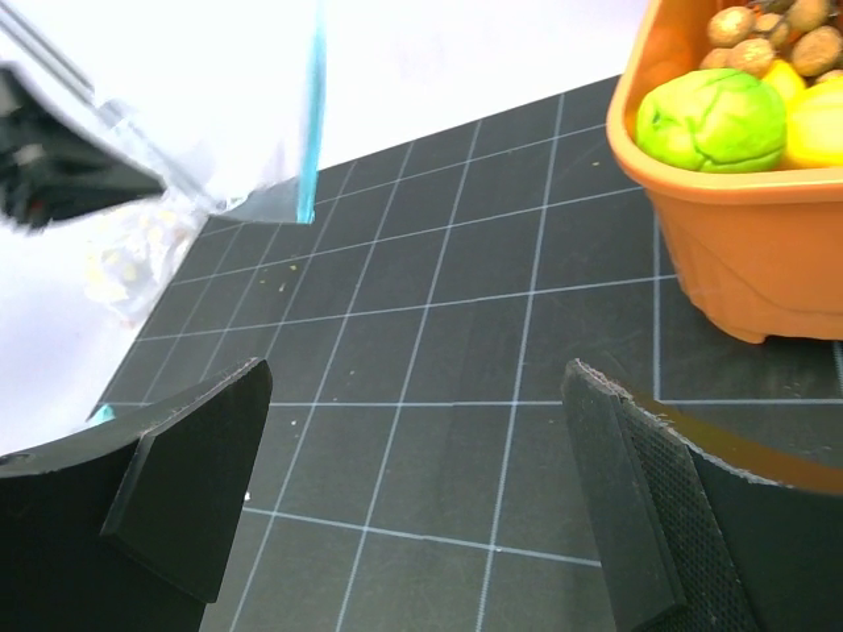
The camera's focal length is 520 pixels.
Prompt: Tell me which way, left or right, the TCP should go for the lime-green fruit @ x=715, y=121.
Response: Right

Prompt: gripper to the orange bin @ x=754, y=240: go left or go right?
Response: Right

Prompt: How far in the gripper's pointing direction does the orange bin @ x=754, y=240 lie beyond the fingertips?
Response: Approx. 10.3cm

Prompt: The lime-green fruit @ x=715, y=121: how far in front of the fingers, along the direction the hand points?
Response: Approx. 14.3cm

